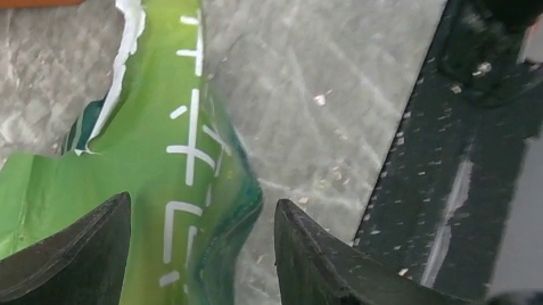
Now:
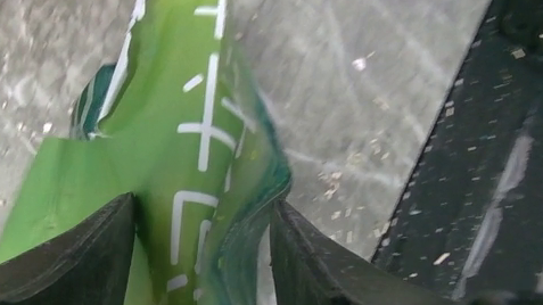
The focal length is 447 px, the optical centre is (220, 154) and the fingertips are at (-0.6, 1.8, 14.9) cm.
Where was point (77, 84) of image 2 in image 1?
[62, 122]
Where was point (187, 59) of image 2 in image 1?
[171, 92]
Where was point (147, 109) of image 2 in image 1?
[136, 132]
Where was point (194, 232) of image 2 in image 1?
[183, 237]
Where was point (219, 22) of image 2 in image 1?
[198, 62]
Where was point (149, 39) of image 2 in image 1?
[138, 72]
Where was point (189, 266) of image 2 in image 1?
[180, 265]
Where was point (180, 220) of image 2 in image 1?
[172, 225]
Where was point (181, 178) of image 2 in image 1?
[171, 190]
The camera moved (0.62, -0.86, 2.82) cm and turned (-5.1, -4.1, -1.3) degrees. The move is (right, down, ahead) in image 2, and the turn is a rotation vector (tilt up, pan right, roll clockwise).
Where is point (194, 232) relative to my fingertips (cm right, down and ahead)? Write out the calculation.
In image 1: (183, 237)
Lens distortion: small
Without the rotation = (183, 237) rotated by (5.1, 4.1, 1.3) degrees = (214, 196)
Shift in y = 196 - 232 = -36 px
Pixels from centre = 196 - 154 = 42 px
Depth = (focal length * move down - pixels from centre * move ahead) / shift = (447 * (-0.86) - 42 * 2.82) / (-36) = (-384.42 - 118.44) / (-36) = -502.86 / (-36) = 14.0 cm
Right of the camera = (x - centre x) * depth / focal length = (194 - 220) * 14.0 / 447 = -0.8 cm
Down from the camera = (y - centre y) * depth / focal length = (232 - 154) * 14.0 / 447 = 2.4 cm
Offset = (right, down, depth) - fingertips = (-0.8, 2.4, 14.0) - (-0.6, 1.8, 14.9) = (-0.2, 0.6, -0.9) cm
Between the fingers? yes
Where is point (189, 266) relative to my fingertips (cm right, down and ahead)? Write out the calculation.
In image 1: (180, 265)
Lens distortion: small
Without the rotation = (180, 265) rotated by (5.1, 4.1, 1.3) degrees = (211, 223)
Shift in y = 223 - 266 = -43 px
Pixels from centre = 223 - 154 = 69 px
Depth = (focal length * move down - pixels from centre * move ahead) / shift = (447 * (-0.86) - 69 * 2.82) / (-43) = (-384.42 - 194.58) / (-43) = -579 / (-43) = 13.5 cm
Right of the camera = (x - centre x) * depth / focal length = (189 - 220) * 13.5 / 447 = -0.9 cm
Down from the camera = (y - centre y) * depth / focal length = (266 - 154) * 13.5 / 447 = 3.4 cm
Offset = (right, down, depth) - fingertips = (-0.9, 3.4, 13.5) - (-0.6, 1.8, 14.9) = (-0.3, 1.6, -1.4) cm
Between the fingers? yes
